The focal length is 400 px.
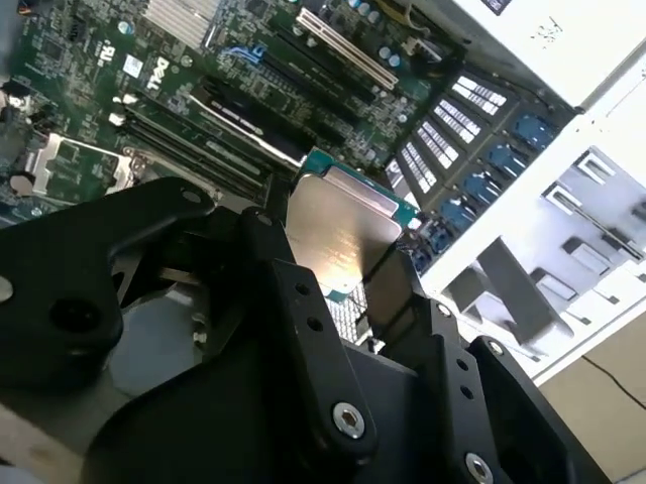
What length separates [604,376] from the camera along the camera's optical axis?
1781 millimetres

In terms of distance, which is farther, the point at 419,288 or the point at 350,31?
the point at 350,31

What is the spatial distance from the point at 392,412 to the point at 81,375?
54 mm

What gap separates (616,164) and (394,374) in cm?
40.5

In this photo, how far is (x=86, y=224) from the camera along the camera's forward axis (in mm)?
79

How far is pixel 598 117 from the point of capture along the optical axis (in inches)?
7.14

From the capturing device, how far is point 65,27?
29.1cm

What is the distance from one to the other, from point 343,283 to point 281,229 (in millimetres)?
53

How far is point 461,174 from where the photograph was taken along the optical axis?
0.788 ft

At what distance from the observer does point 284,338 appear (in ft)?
0.240

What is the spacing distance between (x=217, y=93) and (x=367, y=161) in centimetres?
14.4

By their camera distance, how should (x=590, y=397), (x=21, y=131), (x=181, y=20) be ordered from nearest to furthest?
1. (x=181, y=20)
2. (x=21, y=131)
3. (x=590, y=397)

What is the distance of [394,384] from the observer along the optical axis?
84 mm

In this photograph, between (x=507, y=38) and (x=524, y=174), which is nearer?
(x=507, y=38)

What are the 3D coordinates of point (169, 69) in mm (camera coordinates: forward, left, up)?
(307, 119, 134)

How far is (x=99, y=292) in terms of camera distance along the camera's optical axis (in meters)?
0.066

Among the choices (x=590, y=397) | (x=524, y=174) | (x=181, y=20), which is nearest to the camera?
(x=524, y=174)

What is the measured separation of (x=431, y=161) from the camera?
0.277 metres

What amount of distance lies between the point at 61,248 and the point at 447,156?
0.236m

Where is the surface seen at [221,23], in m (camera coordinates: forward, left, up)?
(0.291, 0.074, 0.160)

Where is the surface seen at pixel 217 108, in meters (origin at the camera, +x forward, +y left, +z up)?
(0.255, 0.067, 0.085)

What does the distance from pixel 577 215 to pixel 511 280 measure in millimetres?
119

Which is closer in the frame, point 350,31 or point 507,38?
point 507,38
